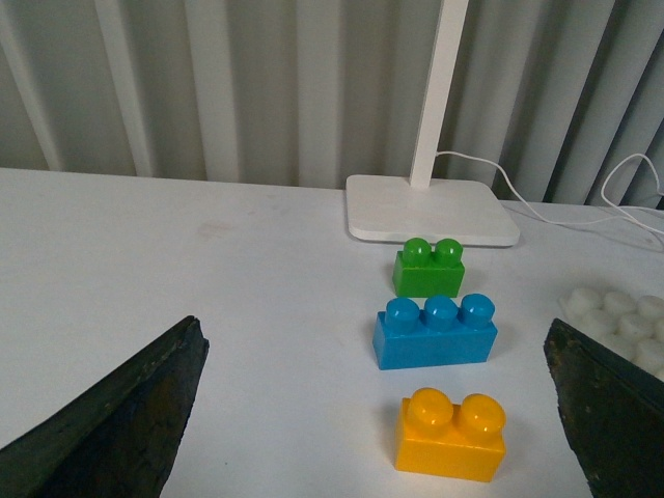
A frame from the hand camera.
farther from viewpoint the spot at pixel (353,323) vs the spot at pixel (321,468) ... The spot at pixel (353,323)
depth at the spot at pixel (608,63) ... 55 centimetres
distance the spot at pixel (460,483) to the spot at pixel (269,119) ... 56 centimetres
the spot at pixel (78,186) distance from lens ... 64 centimetres
